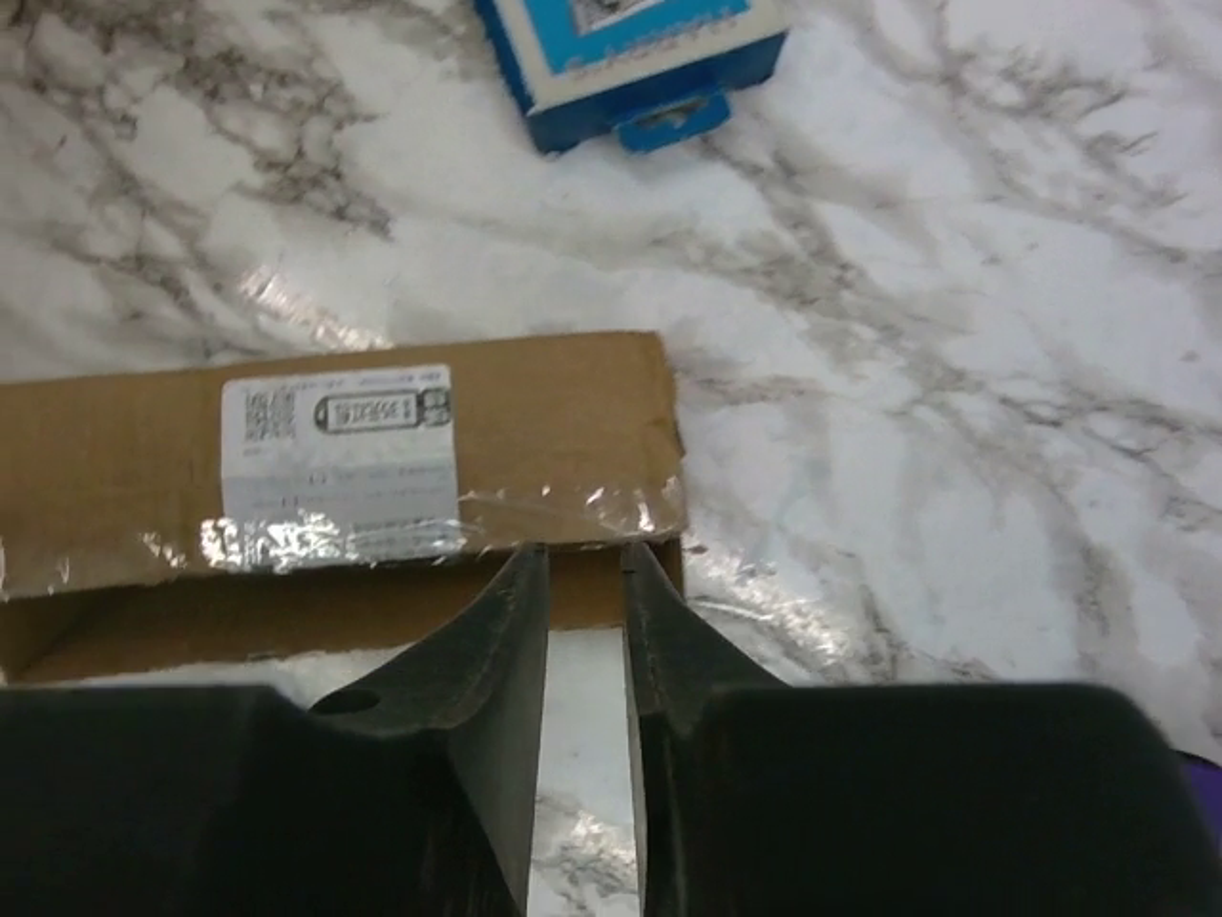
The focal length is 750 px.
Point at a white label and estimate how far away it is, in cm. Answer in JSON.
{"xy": [337, 459], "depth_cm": 24.6}
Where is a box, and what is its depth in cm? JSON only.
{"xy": [172, 539], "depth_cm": 24.2}
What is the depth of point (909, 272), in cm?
34.0
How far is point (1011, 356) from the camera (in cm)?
33.9
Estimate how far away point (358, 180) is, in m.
0.331
